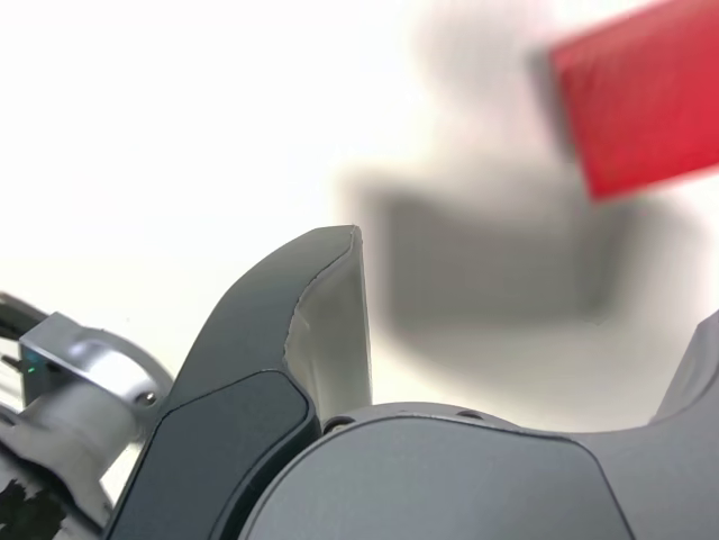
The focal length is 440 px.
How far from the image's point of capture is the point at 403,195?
18.3 centimetres

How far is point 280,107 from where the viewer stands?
177mm

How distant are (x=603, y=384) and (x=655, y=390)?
0.022m

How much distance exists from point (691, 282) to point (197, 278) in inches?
9.10

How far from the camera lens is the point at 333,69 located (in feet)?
0.537

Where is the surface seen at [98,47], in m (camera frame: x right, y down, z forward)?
(-0.110, -0.095, 0.185)

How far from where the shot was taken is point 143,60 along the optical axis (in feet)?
0.599

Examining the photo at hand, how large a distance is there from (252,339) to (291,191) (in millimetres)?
126

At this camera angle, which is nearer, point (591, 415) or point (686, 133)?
point (686, 133)

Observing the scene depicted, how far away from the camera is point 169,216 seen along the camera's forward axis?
0.737 ft

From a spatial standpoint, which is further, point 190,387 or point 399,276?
point 399,276

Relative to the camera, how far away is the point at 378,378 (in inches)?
9.69

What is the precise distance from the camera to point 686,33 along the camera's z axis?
10.1 centimetres

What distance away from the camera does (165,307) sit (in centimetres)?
26.4

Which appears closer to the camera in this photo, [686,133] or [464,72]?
[686,133]

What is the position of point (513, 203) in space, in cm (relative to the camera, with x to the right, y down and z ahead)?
(6.2, -2.7, 17.2)

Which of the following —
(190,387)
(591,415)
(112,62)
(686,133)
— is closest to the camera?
(190,387)

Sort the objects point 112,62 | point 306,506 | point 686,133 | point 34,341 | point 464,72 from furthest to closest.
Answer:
point 34,341
point 112,62
point 464,72
point 686,133
point 306,506

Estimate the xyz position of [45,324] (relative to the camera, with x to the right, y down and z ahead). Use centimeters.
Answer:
(-20.6, 3.6, 28.7)

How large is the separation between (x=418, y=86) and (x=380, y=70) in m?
0.015

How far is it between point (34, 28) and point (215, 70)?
87mm

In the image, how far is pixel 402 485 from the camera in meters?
0.054

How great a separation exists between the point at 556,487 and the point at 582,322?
16.0 cm
